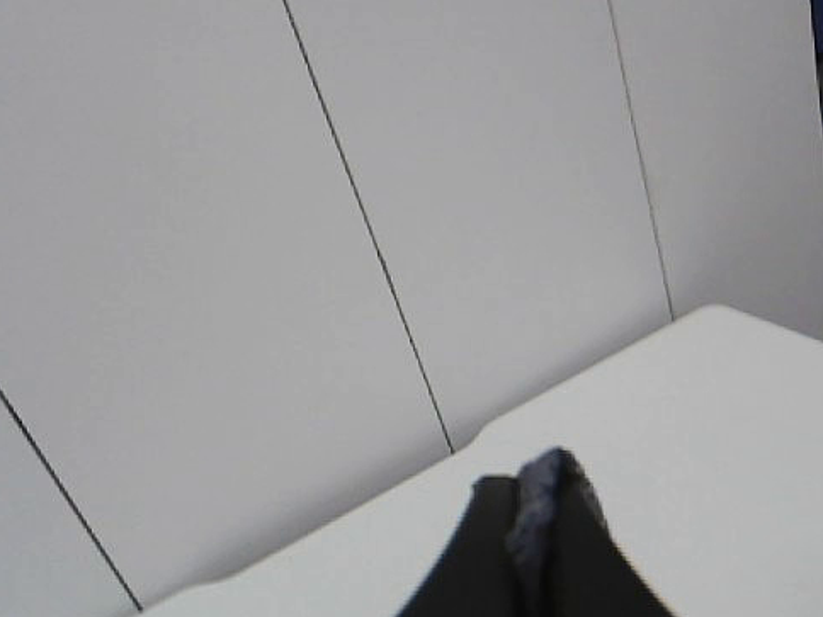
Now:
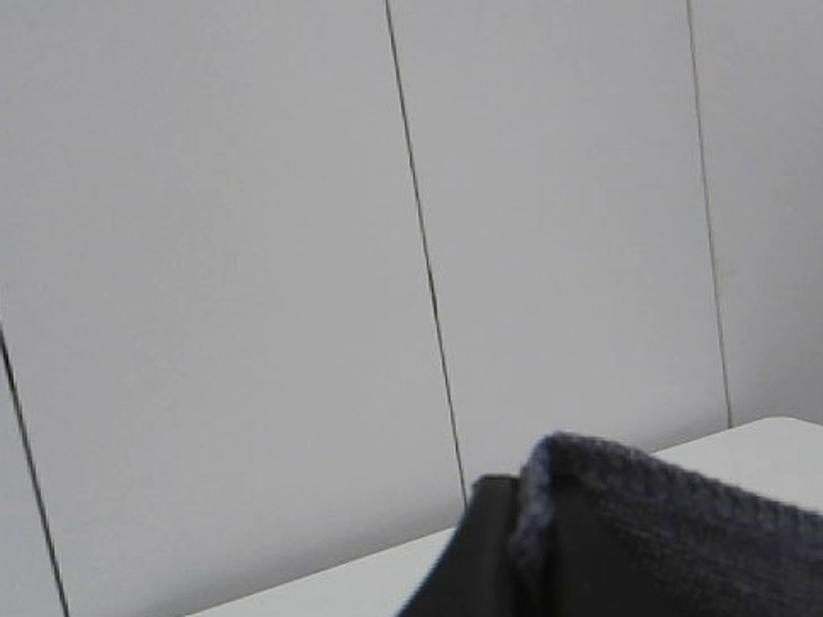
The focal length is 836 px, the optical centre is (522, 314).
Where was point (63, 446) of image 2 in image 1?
[89, 467]
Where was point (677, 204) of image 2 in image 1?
[608, 127]
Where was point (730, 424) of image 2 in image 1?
[672, 315]
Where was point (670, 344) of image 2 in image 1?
[613, 257]
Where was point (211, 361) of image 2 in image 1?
[201, 369]
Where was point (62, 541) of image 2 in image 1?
[109, 539]
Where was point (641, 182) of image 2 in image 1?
[572, 115]
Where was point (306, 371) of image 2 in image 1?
[287, 358]
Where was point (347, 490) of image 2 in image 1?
[342, 445]
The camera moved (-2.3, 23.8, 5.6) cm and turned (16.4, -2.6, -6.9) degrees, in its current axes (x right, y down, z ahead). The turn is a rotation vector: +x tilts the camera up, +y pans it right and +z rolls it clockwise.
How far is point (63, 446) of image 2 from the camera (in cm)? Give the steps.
In image 1: (89, 467)
Lens distortion: small
Corrected for the turn = (89, 467) rotated by (-16.4, 2.6, 6.9) degrees = (69, 670)
Disparity in y = 670 - 446 = 224 px
Pixels from centre = 670 - 314 = 356 px
Depth = (focal length × move down - pixels from centre × move ahead) / disparity = (836 × 23.8 - 356 × 5.6) / 224 = (19896.8 - 1993.6) / 224 = 17903.2 / 224 = 79.9 cm
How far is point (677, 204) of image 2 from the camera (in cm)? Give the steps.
In image 1: (608, 127)
Lens distortion: small
Corrected for the turn = (608, 127) rotated by (-16.4, 2.6, 6.9) degrees = (652, 382)
Disparity in y = 382 - 204 = 178 px
Pixels from centre = 382 - 314 = 68 px
Depth = (focal length × move down - pixels from centre × move ahead) / disparity = (836 × 23.8 - 68 × 5.6) / 178 = (19896.8 - 380.8) / 178 = 19516 / 178 = 109.6 cm
